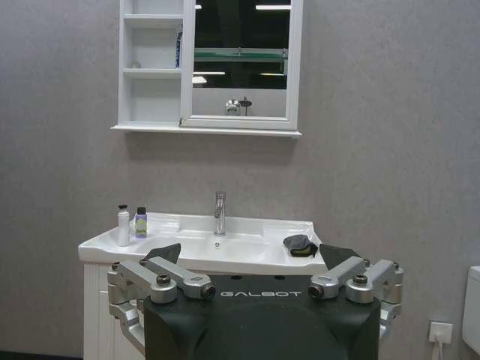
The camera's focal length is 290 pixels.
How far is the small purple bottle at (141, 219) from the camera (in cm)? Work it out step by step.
True span: about 12.4 cm
Opposite edges: (141, 207), (141, 238)
Span in the image = 238 - 207 = 31 px
Distance from the camera = focal length * true span / span in the image = 290 * 12.4 / 31 = 116.0 cm
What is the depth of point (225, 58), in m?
1.204
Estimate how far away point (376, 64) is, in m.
1.236
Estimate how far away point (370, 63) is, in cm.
123.8
